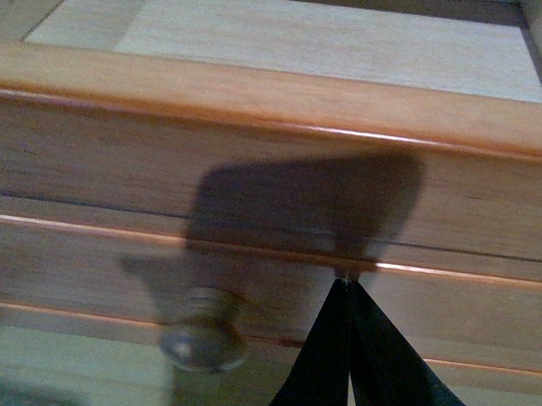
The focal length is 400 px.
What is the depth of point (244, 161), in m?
0.067
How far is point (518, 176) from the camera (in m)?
0.063
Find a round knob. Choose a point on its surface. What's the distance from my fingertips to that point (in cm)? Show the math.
Where the fingertips would meet: at (342, 294), depth: about 10.0 cm
Round knob: at (202, 340), depth: about 10.2 cm
Forward = object depth - fingertip depth = 10.2 - 10.0 = 0.2 cm
Right of the fingertips: about -3.6 cm
Down from the fingertips: about 1.3 cm
Distance = sqrt(forward^2 + right^2 + down^2) = sqrt(0.2^2 + (-3.6)^2 + 1.3^2) = 3.8 cm
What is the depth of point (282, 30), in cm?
26.7
